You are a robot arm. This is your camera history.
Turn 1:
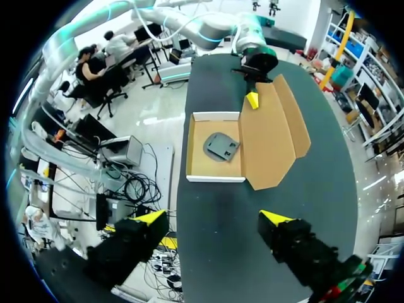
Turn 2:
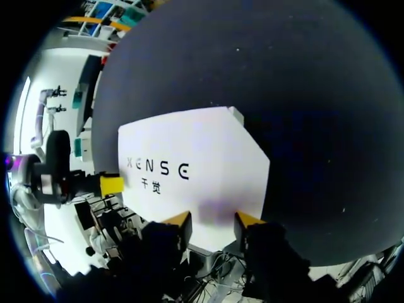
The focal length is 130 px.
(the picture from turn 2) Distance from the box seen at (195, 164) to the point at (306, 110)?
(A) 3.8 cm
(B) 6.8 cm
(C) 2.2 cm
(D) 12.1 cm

D

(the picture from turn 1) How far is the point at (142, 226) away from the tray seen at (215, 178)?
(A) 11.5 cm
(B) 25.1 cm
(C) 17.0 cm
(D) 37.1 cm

B

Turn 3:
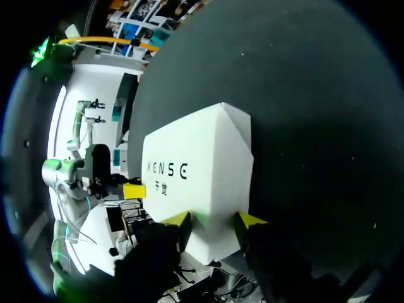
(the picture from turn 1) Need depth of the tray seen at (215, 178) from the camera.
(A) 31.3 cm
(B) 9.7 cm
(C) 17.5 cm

A

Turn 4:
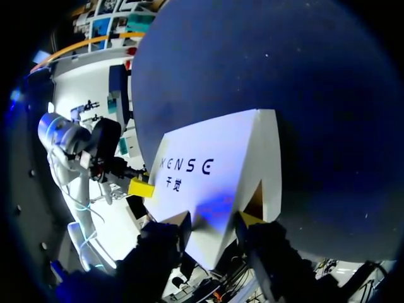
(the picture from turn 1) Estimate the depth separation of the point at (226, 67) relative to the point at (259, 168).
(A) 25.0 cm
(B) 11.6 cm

A

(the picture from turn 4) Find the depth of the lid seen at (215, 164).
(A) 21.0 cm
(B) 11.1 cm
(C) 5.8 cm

B

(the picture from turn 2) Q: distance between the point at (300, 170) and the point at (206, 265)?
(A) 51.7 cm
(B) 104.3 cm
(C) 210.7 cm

B

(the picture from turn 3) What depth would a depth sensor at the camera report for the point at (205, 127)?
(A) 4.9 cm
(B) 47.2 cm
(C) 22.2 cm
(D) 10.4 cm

D

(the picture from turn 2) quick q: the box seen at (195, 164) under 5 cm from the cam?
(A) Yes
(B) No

B

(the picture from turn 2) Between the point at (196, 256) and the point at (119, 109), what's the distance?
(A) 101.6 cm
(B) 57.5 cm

A

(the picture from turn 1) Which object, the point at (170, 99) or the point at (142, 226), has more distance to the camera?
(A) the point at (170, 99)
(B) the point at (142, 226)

A

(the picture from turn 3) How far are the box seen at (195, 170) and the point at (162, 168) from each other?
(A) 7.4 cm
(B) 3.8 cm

A

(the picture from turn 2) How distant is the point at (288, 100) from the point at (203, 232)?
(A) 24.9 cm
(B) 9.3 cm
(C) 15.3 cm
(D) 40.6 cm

C

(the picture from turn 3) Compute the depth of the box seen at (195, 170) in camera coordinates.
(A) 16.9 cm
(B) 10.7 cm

B

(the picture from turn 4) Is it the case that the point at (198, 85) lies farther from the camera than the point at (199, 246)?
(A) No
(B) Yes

B

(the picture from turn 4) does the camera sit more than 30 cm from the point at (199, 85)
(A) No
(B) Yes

A

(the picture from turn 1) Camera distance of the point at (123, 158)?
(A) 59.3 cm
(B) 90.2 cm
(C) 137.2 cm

B

